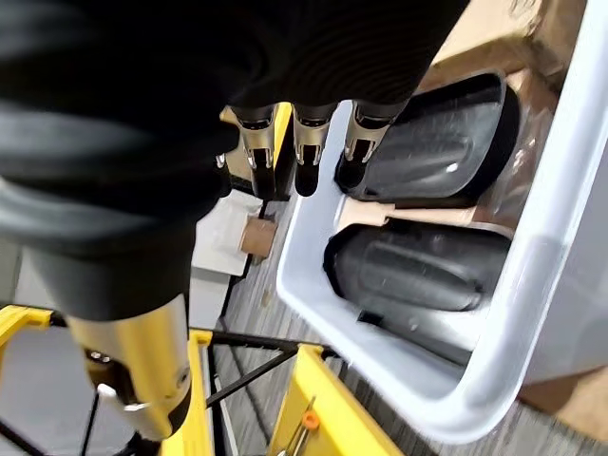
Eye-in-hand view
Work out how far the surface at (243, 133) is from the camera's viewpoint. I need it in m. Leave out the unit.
0.132
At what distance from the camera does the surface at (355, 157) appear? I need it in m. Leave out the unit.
0.145
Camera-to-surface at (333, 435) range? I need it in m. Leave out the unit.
0.652
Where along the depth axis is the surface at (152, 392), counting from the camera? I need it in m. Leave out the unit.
0.076
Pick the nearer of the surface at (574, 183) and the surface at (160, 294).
surface at (160, 294)
